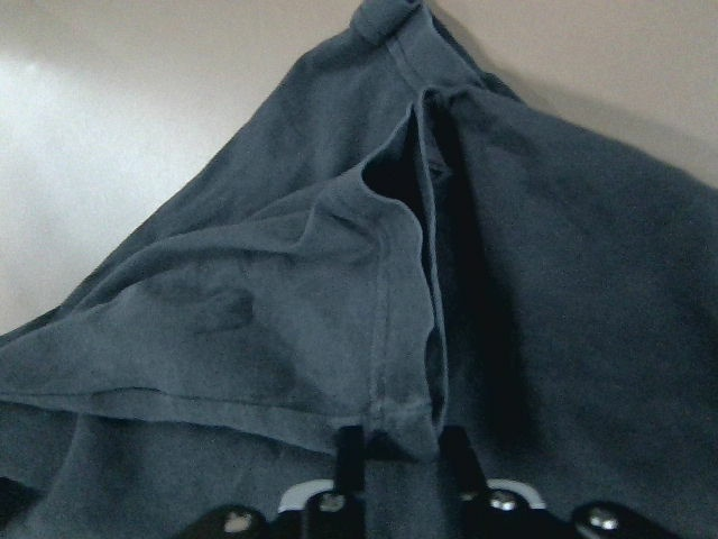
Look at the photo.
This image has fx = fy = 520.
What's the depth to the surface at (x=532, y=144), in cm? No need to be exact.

20 centimeters

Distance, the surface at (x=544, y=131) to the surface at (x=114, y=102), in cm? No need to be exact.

27 centimeters

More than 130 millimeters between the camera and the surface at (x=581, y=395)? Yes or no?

yes

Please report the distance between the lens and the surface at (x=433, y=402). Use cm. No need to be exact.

17 centimeters

